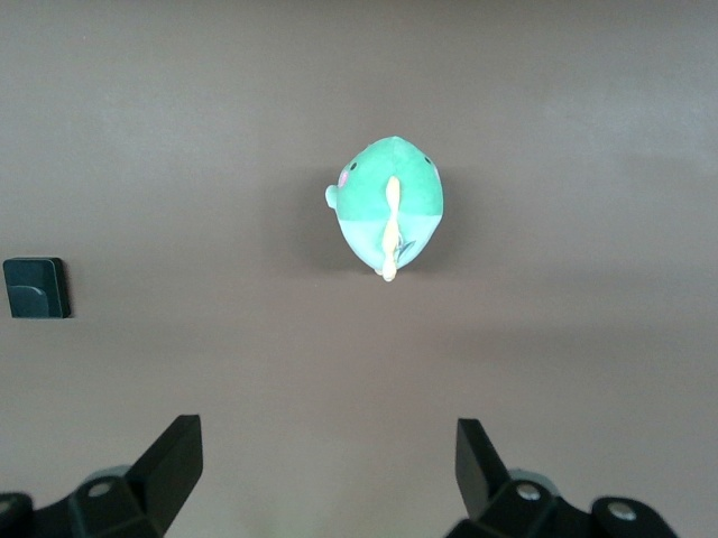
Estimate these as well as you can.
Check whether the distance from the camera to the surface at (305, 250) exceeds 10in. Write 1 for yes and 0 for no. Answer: 1
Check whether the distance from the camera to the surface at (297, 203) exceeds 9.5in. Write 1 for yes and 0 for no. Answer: 1
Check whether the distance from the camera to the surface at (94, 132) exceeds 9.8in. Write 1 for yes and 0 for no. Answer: 1
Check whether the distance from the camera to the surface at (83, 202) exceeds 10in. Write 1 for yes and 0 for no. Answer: 1
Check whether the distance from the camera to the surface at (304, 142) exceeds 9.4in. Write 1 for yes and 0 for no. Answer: 1
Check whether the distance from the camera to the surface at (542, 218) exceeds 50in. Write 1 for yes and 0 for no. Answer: 0
